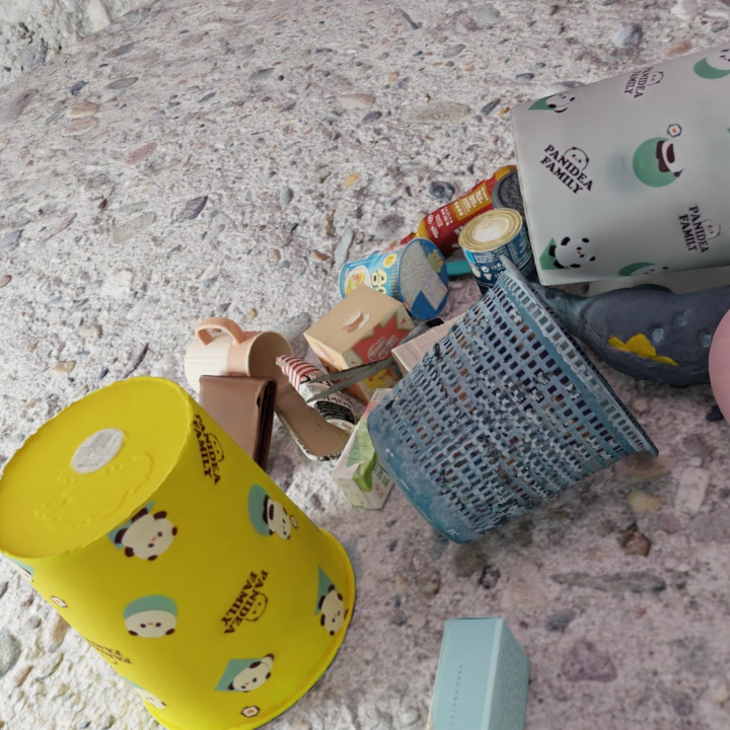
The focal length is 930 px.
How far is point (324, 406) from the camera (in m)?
0.999
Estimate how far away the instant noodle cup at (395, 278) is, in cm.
113.2
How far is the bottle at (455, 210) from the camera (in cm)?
117.3
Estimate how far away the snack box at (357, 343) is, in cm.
104.9
